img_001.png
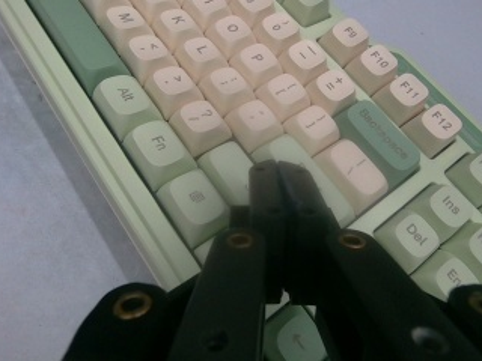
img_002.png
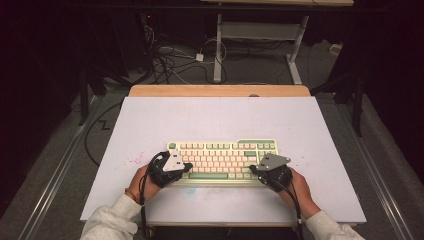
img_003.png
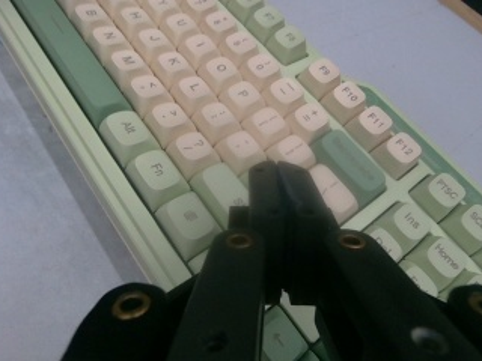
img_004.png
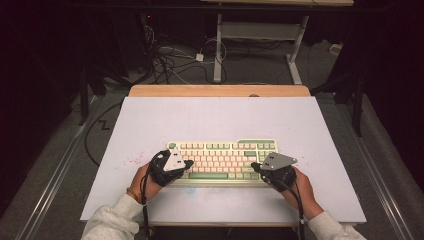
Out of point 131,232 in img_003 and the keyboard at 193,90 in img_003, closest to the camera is point 131,232 in img_003.
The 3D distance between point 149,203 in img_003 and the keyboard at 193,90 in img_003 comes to 59 millimetres.
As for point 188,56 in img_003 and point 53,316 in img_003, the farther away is point 188,56 in img_003.
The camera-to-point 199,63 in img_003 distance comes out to 167 millimetres.
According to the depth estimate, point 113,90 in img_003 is 146 millimetres from the camera.
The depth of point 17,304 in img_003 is 121 millimetres.
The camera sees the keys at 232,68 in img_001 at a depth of 133 millimetres.
